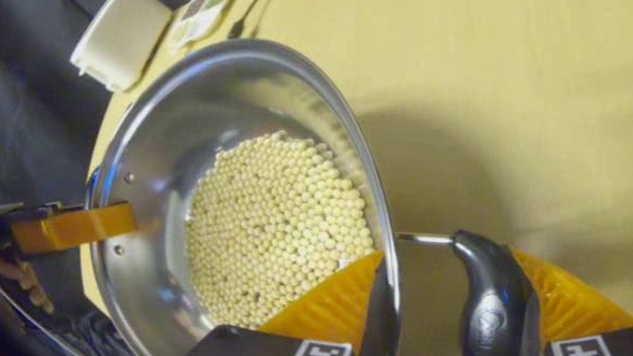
**Question:** What's the depth of pixel column 445, row 94 in this frame? Use a full sentence.
**Answer:** From where the picture was taken, pixel column 445, row 94 is about 11.4 inches away.

**Question:** Does the camera see pixel column 434, row 190 from a shorter distance than pixel column 175, row 79?
**Answer:** No.

**Question:** I'd like to know the distance between pixel column 434, row 190 and pixel column 347, row 340. Use a full sentence.
**Answer:** The real-world distance between pixel column 434, row 190 and pixel column 347, row 340 is approximately 8.1 inches.

**Question:** Hey, which is nearer the camera, pixel column 347, row 340 or pixel column 368, row 10? Use a full sentence.
**Answer:** Measured from the camera, the closer of pixel column 347, row 340 and pixel column 368, row 10 is pixel column 347, row 340.

**Question:** Judging by depth only, is pixel column 274, row 108 nearer to the viewer than pixel column 551, row 343?
**Answer:** No.

**Question:** If I drew a straight line from pixel column 368, row 10 to pixel column 445, row 94, how long would it be? Use a full sentence.
**Answer:** Pixel column 368, row 10 and pixel column 445, row 94 sit about 7.2 inches from each other.

